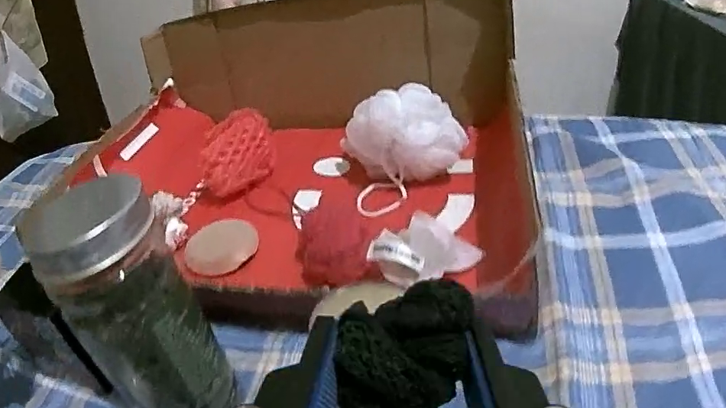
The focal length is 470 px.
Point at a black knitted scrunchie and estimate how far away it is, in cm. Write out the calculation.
Location: (399, 358)
Edges: (377, 308), (440, 405)
Apparent size = √((440 − 377)² + (405 − 308)²) = 116 px
Actual size ≈ 2.9 cm
Depth = focal length × actual size ÷ apparent size = 470 × 2.9 ÷ 116 = 11.8 cm
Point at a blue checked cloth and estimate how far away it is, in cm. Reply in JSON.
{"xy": [713, 300], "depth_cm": 23.1}
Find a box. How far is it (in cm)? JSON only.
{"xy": [302, 59], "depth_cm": 42.5}
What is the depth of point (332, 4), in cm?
39.0
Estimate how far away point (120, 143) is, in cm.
37.7
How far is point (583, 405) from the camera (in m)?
0.192
